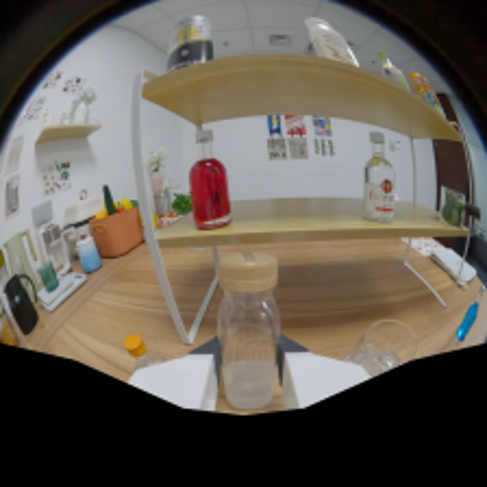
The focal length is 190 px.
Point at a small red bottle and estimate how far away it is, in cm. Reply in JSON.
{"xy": [209, 183], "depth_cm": 16.7}
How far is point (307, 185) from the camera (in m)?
1.854
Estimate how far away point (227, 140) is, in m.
1.766
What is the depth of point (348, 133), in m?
1.559
